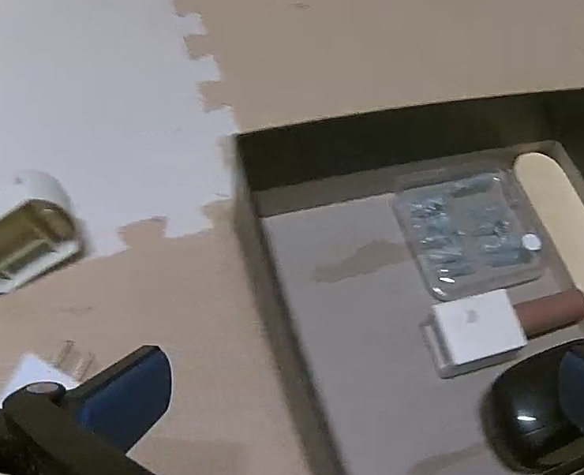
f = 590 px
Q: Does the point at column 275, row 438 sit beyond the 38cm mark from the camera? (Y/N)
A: N.
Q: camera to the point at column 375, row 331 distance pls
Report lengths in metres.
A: 0.277
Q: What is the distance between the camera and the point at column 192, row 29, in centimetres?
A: 38.3
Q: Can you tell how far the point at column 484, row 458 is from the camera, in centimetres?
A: 24.7
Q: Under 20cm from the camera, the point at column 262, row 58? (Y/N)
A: N.
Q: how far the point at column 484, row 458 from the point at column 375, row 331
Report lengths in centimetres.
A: 8.0
